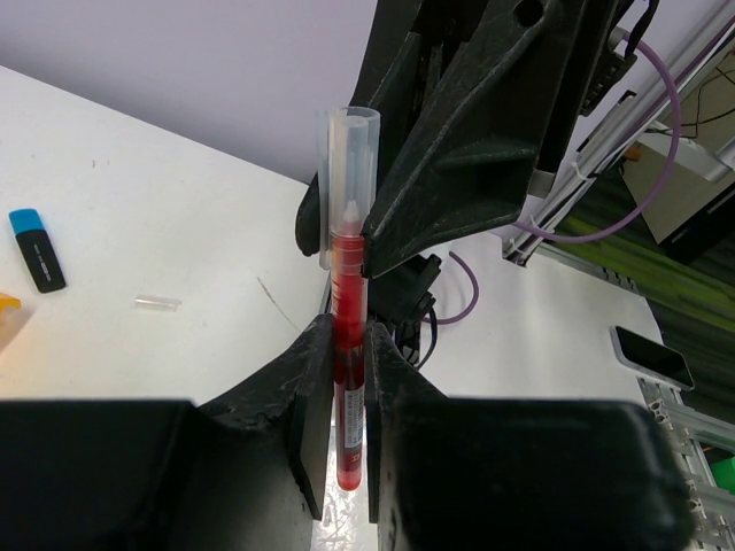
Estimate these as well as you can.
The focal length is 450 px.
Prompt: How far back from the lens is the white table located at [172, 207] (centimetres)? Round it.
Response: It's about 58 cm away.

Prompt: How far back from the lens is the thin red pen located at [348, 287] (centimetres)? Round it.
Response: It's about 12 cm away.

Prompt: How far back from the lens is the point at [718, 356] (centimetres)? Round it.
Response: It's about 240 cm away.

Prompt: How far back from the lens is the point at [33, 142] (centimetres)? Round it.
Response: It's about 56 cm away.

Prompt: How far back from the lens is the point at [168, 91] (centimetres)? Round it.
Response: It's about 67 cm away.

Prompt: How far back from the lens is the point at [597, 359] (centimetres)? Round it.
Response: It's about 70 cm away.

